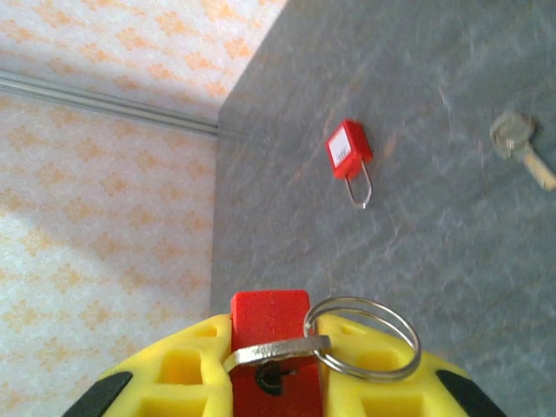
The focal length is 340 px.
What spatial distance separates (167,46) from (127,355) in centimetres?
62.2

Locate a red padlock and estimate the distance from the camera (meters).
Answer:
[270, 314], 0.086 meters

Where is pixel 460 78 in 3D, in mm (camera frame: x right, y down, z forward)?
(129, -92, 242)

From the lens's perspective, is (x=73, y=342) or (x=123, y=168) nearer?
(x=73, y=342)

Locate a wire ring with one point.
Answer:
(395, 348)

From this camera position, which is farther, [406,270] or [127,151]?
[127,151]

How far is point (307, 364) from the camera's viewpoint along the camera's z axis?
7.4 centimetres

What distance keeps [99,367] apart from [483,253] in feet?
2.370

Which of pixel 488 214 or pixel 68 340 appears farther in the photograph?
pixel 68 340

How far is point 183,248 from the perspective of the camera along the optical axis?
80.1 cm

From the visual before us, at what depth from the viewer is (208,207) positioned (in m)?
0.855

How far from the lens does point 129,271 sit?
734 mm

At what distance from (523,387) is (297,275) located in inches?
10.06

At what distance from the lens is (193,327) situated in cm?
8.2

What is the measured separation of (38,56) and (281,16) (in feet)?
1.617

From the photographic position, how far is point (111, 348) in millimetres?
681

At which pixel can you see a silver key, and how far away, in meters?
(278,350), 0.065 meters

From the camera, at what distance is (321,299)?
0.362m

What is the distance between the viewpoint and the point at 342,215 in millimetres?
346

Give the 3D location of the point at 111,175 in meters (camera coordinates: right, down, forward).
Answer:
(-0.387, -0.068, 0.769)
